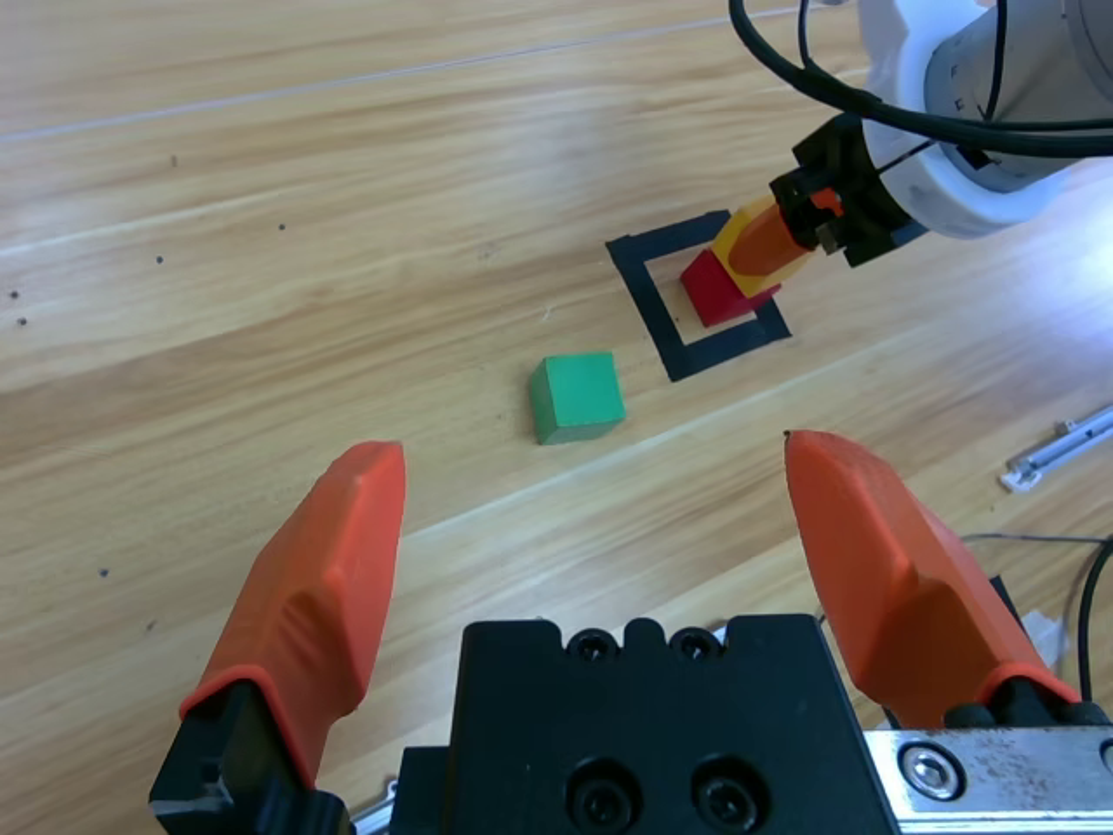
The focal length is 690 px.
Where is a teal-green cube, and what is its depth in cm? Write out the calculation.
Pixel: (574, 390)
Endpoints: (533, 403), (619, 391)
Apparent span = √((619 - 533)² + (403 - 391)²) = 87 px
Actual span ≈ 5.0 cm
Distance from the camera = focal length · actual span / apparent span = 690 · 5.0 / 87 = 39.7 cm
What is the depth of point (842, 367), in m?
0.474
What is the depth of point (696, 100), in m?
0.507
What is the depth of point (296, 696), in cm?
8.8
